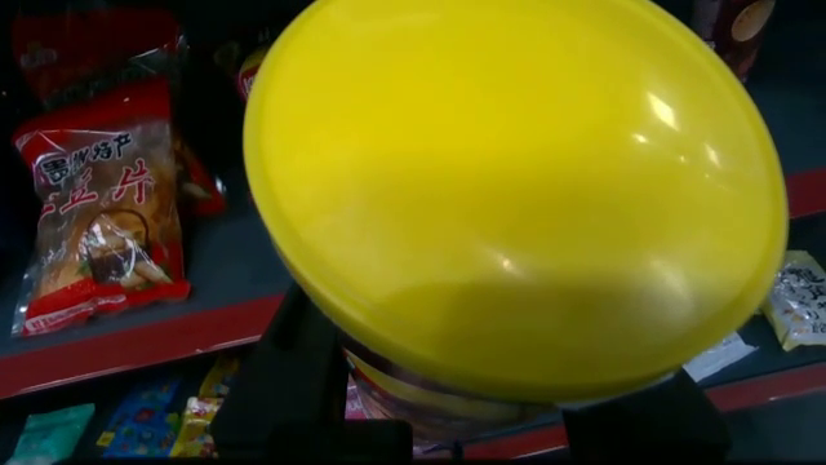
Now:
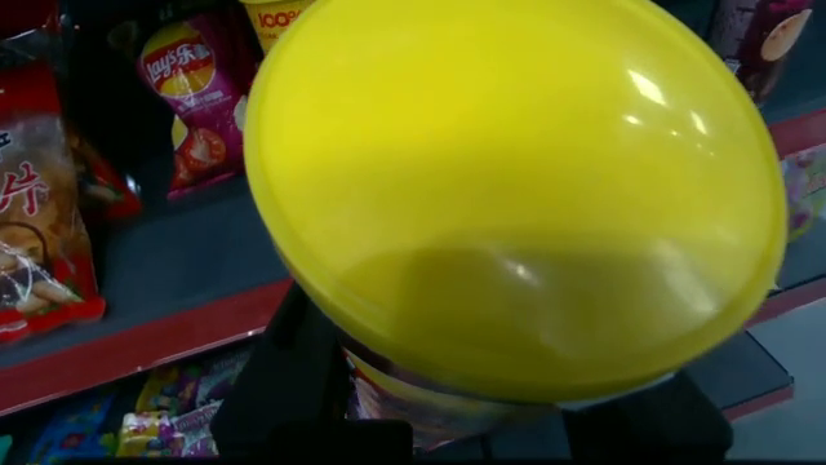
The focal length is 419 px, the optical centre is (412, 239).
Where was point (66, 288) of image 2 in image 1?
[160, 270]
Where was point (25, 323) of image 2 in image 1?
[124, 297]
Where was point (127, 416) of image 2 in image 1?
[190, 400]
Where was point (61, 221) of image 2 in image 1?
[161, 211]
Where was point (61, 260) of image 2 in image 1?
[158, 245]
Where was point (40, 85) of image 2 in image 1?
[157, 95]
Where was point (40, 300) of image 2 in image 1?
[139, 277]
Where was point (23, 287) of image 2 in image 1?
[128, 265]
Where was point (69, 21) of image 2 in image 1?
[184, 41]
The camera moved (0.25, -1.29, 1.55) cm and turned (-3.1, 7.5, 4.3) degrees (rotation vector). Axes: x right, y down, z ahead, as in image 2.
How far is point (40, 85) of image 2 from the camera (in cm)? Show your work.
Same point in image 1: (157, 95)
Lens distortion: small
With the camera's turn undone = (157, 95) rotated by (3.1, -7.5, -4.3) degrees = (56, 78)
Shift in x = 56 - 40 = 16 px
Pixels from centre = 56 - 412 = -356 px
Depth = (focal length × move right - pixels from centre × move ahead) / shift = (419 × 0.25 - (-356) × 1.55) / 16 = (104.75 - (-551.8)) / 16 = 656.55 / 16 = 41.0 cm
